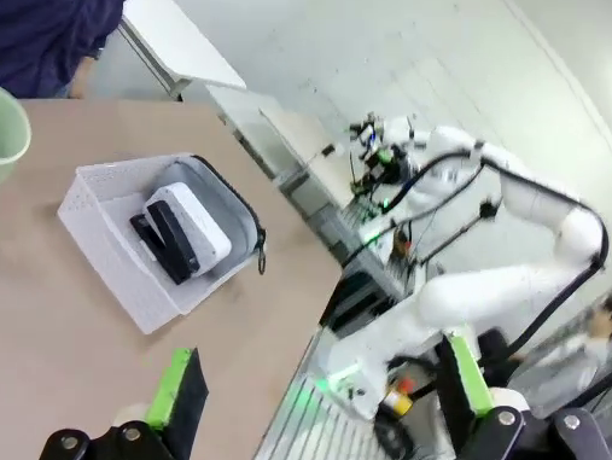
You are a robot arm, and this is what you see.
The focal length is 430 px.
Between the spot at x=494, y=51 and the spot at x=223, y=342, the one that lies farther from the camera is the spot at x=494, y=51.
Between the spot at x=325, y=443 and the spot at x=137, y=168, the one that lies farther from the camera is the spot at x=325, y=443.
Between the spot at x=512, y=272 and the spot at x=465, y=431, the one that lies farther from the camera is the spot at x=512, y=272.
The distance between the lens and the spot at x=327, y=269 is 105.9cm.
